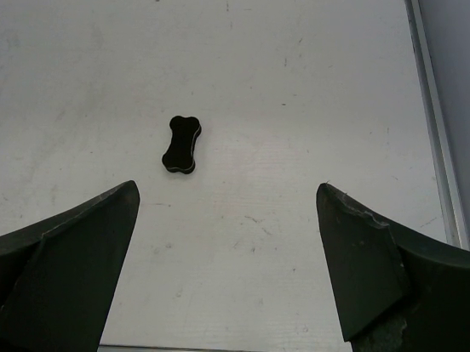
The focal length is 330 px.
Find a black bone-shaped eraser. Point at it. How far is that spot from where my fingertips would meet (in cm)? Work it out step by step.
Where the fingertips would meet: at (226, 190), depth ≈ 14.9 cm
Black bone-shaped eraser: at (178, 160), depth ≈ 41.2 cm
Ahead = object depth − fingertip depth = 41.2 − 14.9 = 26.3 cm
Right of the fingertips ≈ -7.0 cm
Down from the fingertips ≈ -0.8 cm
Distance = √(ahead² + right² + down²) = √(26.3² + (-7.0)² + (-0.8)²) = 27.2 cm
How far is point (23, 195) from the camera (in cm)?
42.0
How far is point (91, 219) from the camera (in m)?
0.104
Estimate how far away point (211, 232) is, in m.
0.400
